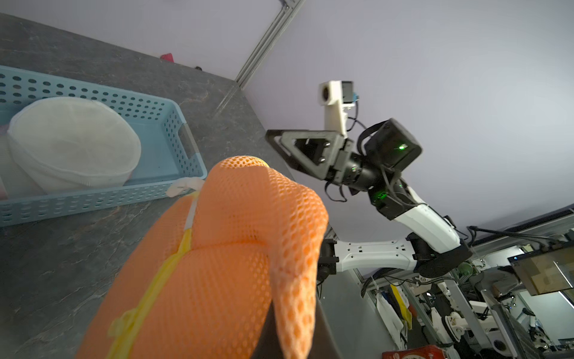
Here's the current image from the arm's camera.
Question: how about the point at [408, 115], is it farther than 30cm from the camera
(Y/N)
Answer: Y

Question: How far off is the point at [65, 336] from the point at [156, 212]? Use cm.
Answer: Somewhere around 20.0cm.

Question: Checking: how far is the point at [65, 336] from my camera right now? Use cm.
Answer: I'd estimate 26.7cm.

